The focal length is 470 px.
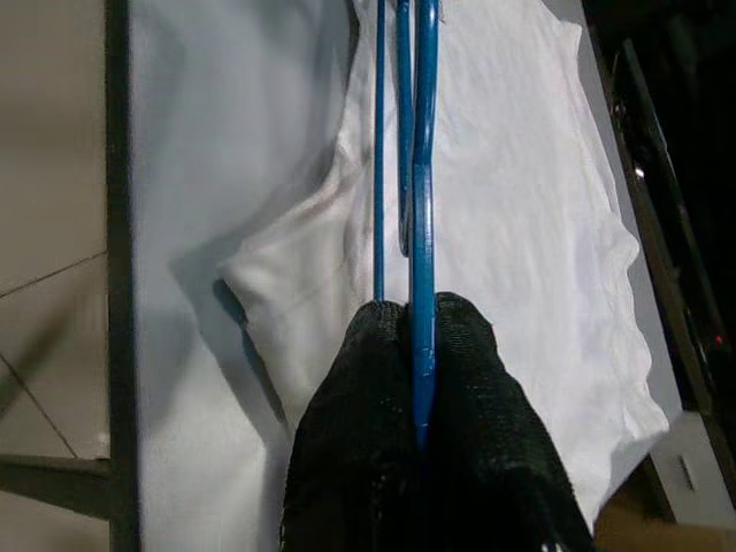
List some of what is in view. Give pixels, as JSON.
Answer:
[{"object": "blue wire", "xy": [424, 173]}]

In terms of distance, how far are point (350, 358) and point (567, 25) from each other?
25.99 inches

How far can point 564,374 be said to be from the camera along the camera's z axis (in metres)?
0.324

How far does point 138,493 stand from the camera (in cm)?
12.2

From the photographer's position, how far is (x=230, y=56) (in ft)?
0.569

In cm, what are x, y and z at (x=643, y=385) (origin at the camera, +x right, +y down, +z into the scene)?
(29.0, 12.0, 47.8)

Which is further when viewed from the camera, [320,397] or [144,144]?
[144,144]

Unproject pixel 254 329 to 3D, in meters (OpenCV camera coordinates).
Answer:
(-0.036, 0.019, 0.151)

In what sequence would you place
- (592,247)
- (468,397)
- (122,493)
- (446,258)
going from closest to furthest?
(468,397) < (122,493) < (446,258) < (592,247)

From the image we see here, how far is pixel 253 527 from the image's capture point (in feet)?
0.451

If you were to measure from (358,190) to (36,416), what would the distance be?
73.1 centimetres

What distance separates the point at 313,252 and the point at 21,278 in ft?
2.429

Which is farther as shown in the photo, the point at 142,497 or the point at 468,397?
the point at 142,497

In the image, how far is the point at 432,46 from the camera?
0.079 meters

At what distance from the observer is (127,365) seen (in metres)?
0.128

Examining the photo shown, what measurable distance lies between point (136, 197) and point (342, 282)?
78mm

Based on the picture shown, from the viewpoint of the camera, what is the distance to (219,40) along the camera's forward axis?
0.172 m

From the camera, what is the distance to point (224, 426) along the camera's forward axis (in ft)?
0.458
